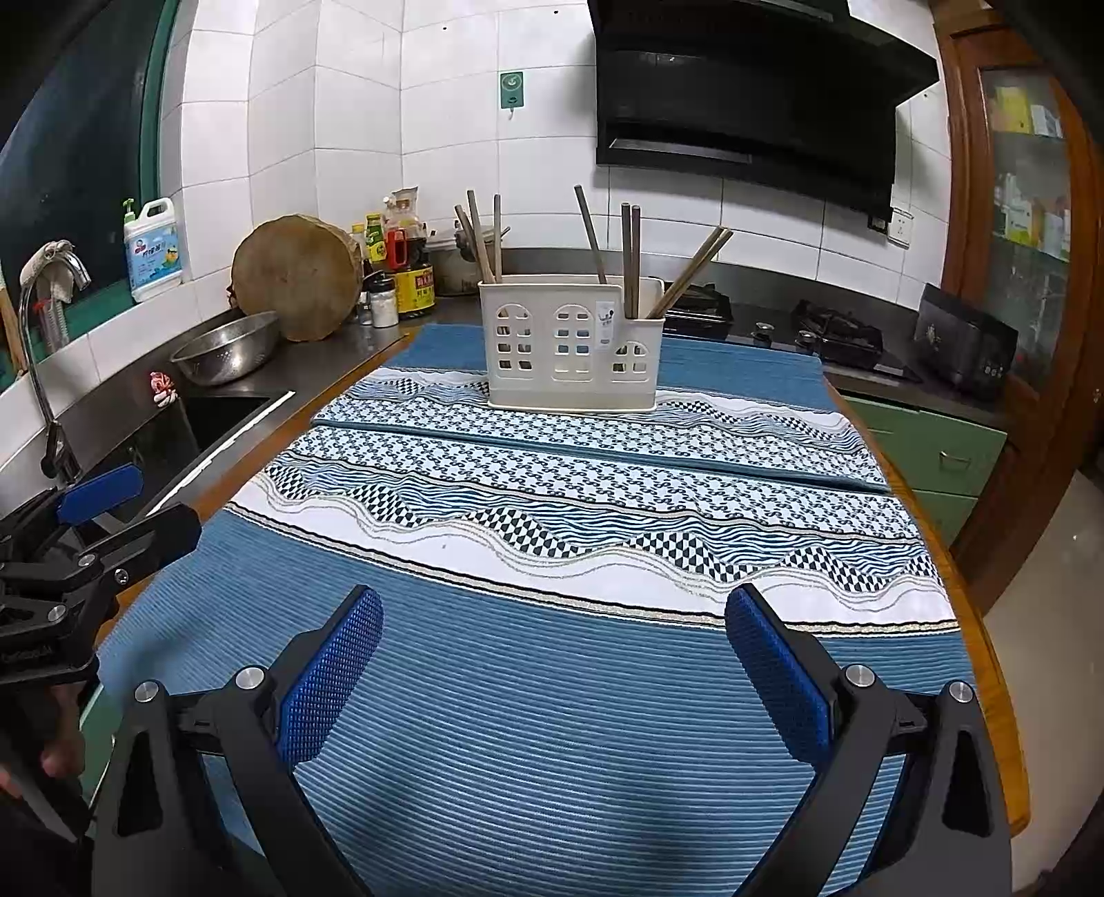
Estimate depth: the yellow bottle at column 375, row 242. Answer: approx. 90.4 centimeters
